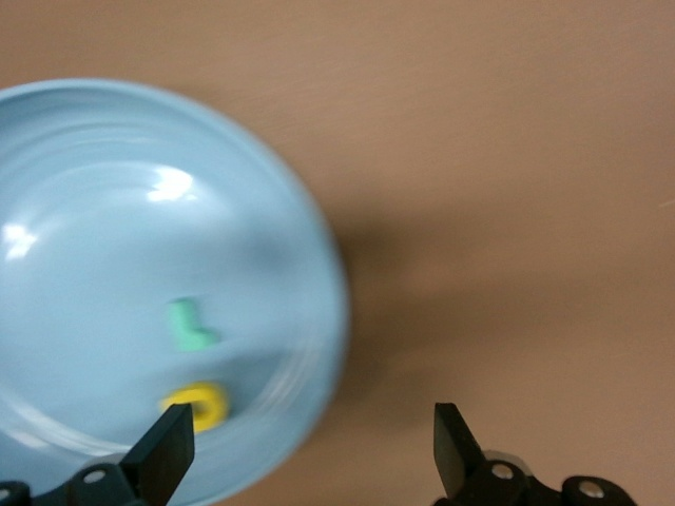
[INFO] gripper line-up move for the blue plate at (94, 190): 9.9 centimeters left, 9.0 centimeters up
[INFO] remaining gripper advance to the blue plate at (94, 190): 2.3 centimeters
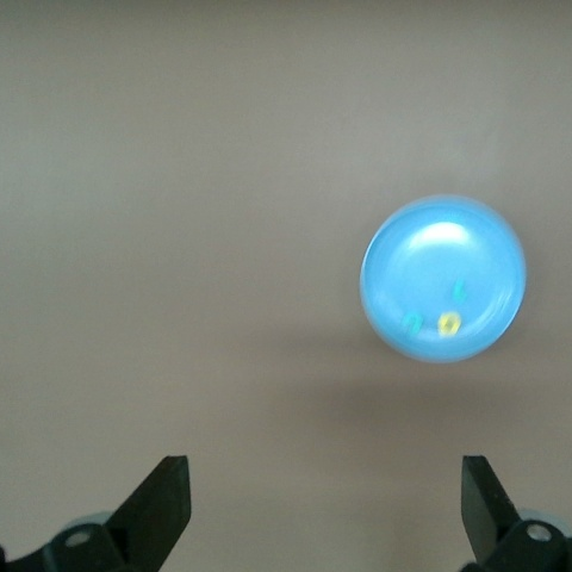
[INFO] gripper line-up move for the blue plate at (442, 250): 11.6 centimeters right, 7.6 centimeters up
[INFO] remaining gripper advance to the blue plate at (442, 250): 41.8 centimeters
